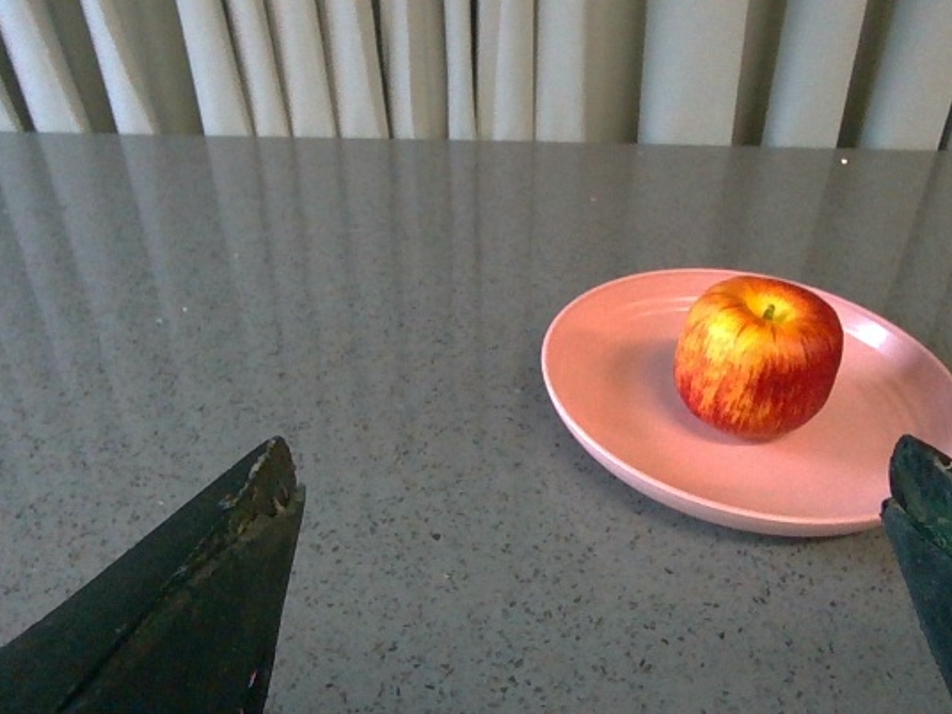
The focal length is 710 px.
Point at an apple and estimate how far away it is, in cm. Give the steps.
Pixel: (761, 354)
Endpoints: (680, 332), (834, 383)
Apparent size = sqrt((834 - 680)^2 + (383 - 332)^2) = 162 px
Actual size: about 6.7 cm
Distance = focal length * actual size / apparent size = 710 * 6.7 / 162 = 29.4 cm
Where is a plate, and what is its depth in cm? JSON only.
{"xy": [624, 396], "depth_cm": 35.2}
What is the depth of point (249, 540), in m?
0.082
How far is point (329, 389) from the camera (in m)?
0.363
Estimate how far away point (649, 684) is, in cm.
22.6
